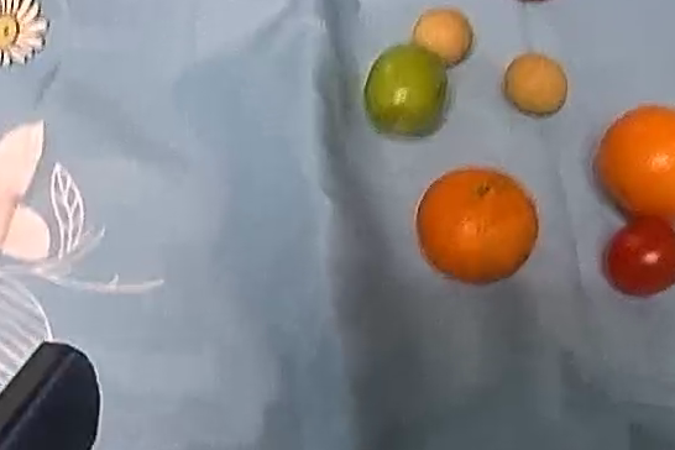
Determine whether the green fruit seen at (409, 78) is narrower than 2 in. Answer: yes
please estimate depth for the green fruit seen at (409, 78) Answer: 297 mm
